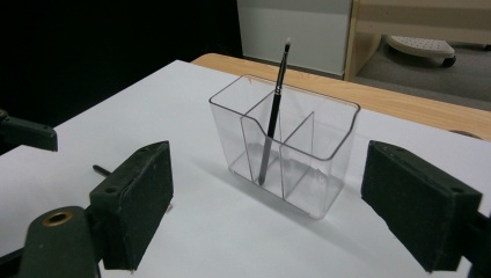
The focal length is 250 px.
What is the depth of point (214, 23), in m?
1.482
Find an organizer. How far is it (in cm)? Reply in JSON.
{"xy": [313, 139], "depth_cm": 26.2}
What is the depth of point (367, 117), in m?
0.348
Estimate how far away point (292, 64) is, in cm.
163.3
